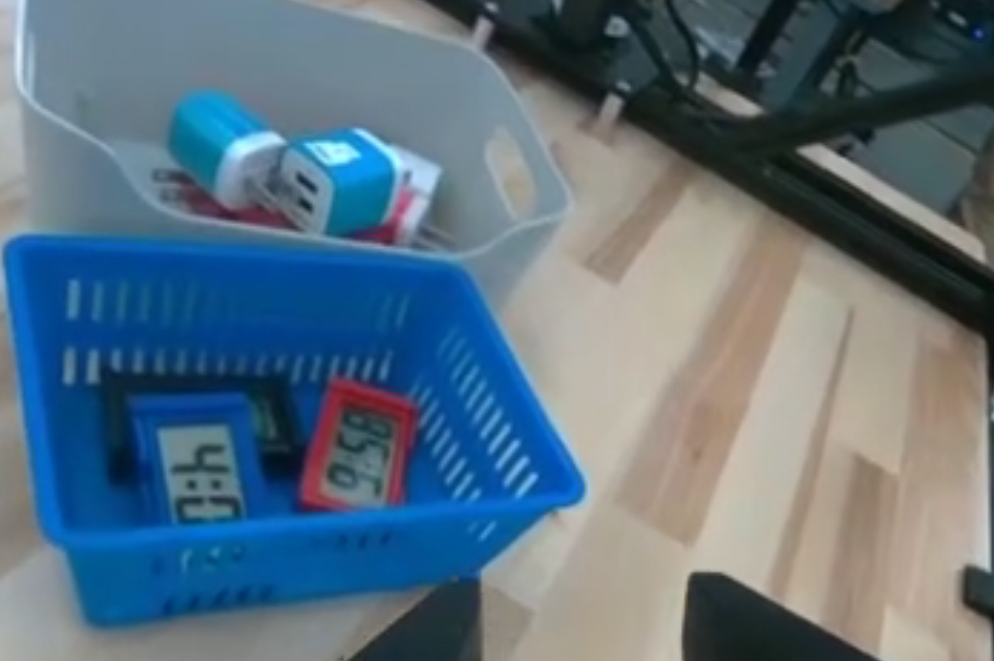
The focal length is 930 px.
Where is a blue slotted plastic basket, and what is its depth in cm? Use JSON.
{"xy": [138, 304], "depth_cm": 29.5}
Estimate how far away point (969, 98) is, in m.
0.576
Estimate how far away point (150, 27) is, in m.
0.380
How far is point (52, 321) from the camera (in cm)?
28.3
